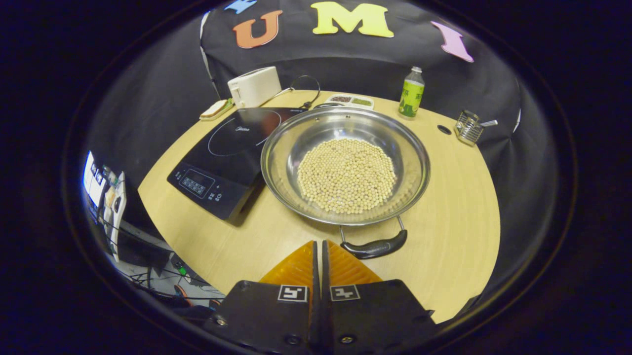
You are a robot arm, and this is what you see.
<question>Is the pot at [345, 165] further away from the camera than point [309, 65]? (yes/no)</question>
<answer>no</answer>
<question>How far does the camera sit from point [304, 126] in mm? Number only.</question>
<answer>311</answer>
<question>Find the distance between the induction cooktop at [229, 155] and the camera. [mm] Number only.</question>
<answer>277</answer>
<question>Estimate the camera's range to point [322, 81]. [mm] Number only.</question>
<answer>614</answer>
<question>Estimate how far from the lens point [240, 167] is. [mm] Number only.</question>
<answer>256</answer>
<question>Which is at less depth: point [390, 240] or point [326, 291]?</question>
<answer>point [326, 291]</answer>
